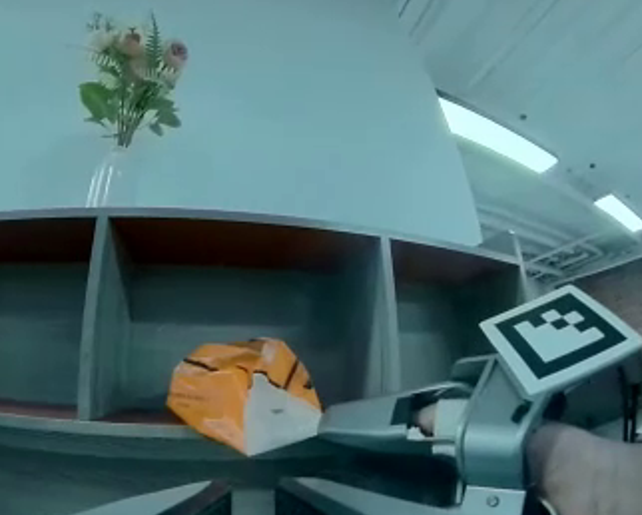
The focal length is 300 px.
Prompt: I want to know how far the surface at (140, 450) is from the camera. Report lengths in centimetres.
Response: 27.5 centimetres.

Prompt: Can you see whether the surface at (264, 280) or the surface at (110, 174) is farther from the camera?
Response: The surface at (264, 280).

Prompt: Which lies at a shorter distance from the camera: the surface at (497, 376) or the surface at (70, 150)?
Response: The surface at (497, 376).

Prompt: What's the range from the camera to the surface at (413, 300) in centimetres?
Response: 52.3 centimetres.

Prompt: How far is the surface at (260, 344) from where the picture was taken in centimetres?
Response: 27.2 centimetres.

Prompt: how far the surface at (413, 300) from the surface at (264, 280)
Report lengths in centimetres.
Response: 25.9 centimetres.

